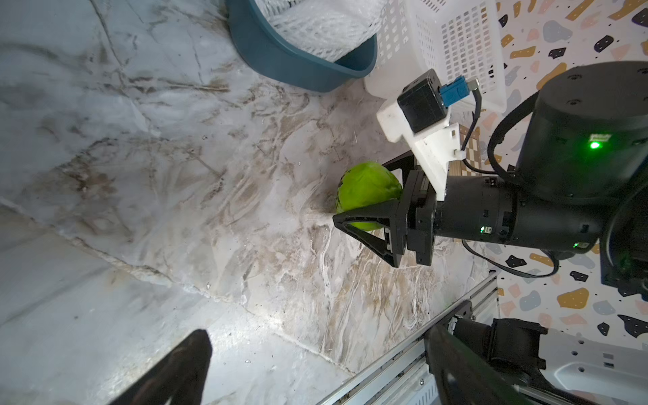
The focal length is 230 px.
Judging by eye, the surface at (207,299) is 20 cm from the camera.
Relative to the camera, the green custard apple @ (368,189) sits at a depth of 24 cm.
The z-distance from the camera to the surface at (132,87) is 18 cm.
From where the picture was taken, the surface at (474,146) is about 53 cm away.
In the real scene, the surface at (132,87) and the green custard apple @ (368,189) are separated by 22 cm, point to point.
